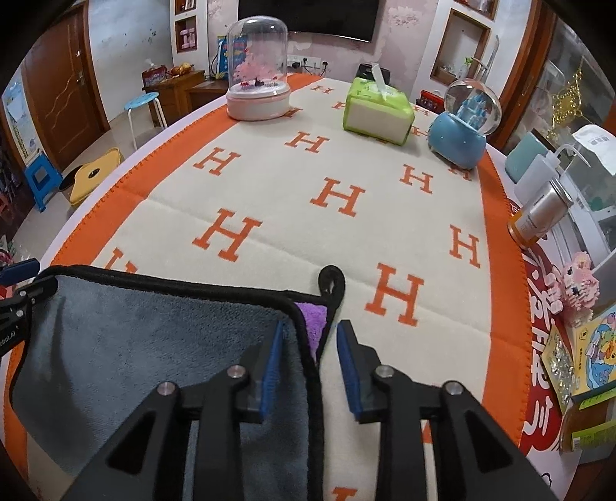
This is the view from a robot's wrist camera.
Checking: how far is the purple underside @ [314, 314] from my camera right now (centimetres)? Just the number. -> 15.0
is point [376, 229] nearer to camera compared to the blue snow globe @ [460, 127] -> yes
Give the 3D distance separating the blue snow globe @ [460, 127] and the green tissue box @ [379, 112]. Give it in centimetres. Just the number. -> 13.1
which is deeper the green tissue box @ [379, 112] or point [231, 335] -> green tissue box @ [379, 112]
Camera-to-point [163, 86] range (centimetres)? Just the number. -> 127.9
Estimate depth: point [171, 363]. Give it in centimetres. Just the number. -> 12.3
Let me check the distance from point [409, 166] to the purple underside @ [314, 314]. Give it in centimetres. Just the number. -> 24.7
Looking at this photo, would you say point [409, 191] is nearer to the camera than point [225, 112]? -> yes
